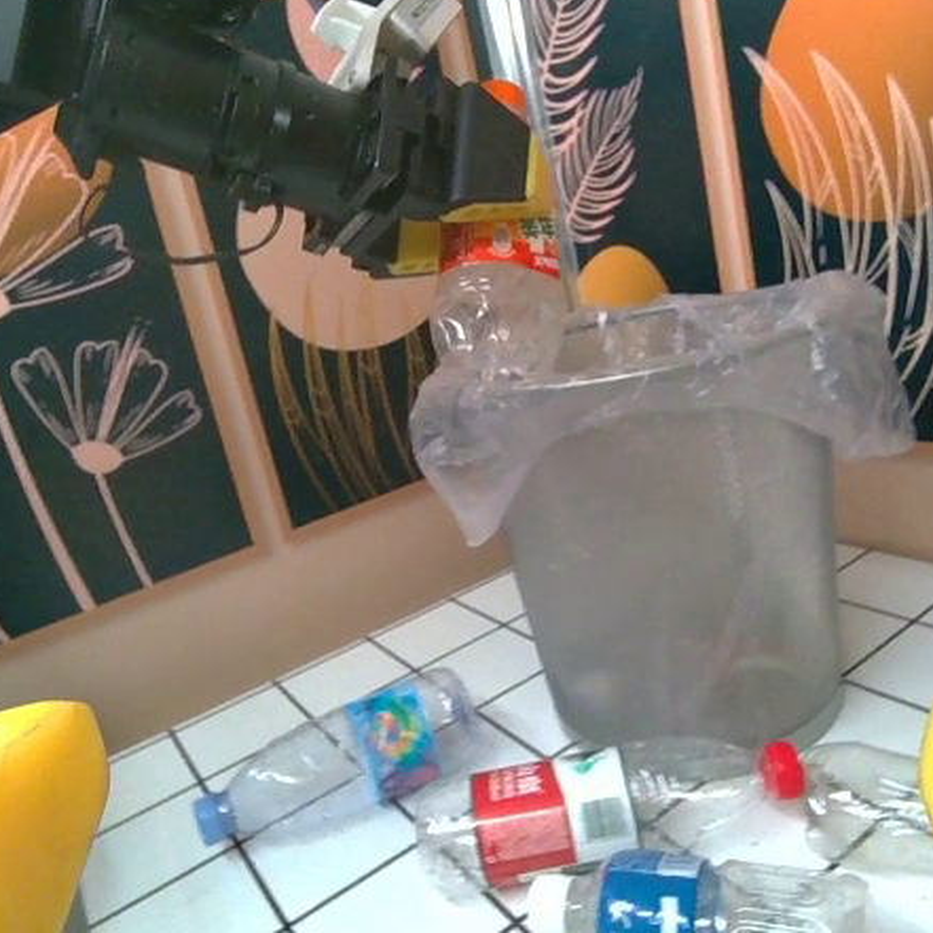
(1) Identify whether the bin near (684, 510) is left or right of the gripper in the image.
Solution: Right
(2) Does the TCP fall short of the bin near (684, 510) after 20 centimeters along its heading? (Y/N)
Solution: Y
